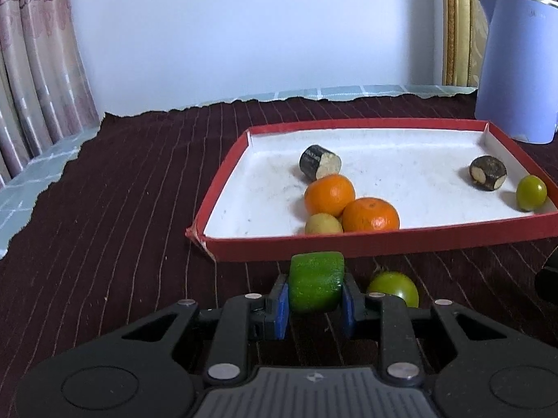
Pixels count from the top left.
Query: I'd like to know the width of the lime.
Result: Somewhere near 25 millimeters.
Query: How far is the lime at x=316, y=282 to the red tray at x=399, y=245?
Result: I get 100 millimeters.
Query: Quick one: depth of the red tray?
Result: The depth is 214 millimeters.
